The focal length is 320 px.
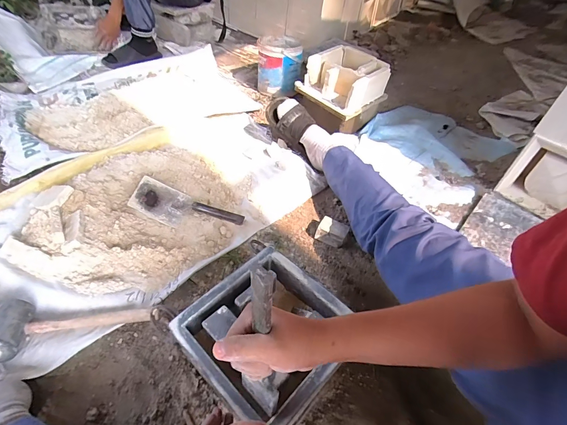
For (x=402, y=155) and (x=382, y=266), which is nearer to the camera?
(x=382, y=266)

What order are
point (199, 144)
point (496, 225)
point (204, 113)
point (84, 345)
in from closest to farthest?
point (84, 345), point (496, 225), point (199, 144), point (204, 113)

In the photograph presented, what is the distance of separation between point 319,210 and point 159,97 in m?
0.781

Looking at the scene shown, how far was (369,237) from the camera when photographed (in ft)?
2.260

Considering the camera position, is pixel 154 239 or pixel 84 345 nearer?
pixel 84 345

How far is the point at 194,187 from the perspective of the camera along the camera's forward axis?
887mm

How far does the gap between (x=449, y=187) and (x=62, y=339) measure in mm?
1054

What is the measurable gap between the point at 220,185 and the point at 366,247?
1.451ft

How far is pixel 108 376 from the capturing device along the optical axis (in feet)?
1.922

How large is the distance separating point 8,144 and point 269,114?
761 millimetres

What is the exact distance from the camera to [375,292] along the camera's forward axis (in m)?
0.736

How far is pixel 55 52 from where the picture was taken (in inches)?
50.20

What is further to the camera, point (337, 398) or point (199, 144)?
point (199, 144)

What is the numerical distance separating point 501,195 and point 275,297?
77.5cm

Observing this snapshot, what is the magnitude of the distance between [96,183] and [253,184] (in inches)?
16.15

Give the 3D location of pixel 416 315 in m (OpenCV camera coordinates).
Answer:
(0.152, 0.117, 0.361)

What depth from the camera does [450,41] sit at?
6.755 feet

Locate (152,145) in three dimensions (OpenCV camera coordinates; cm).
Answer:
(-41.3, -21.1, 100.2)

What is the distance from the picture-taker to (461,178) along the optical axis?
1026 mm

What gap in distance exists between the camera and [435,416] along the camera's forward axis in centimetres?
57.0

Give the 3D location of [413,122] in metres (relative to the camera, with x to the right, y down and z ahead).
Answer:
(0.490, -0.341, 1.197)

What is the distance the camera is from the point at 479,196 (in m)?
0.966

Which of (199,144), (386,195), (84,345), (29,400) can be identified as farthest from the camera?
(199,144)
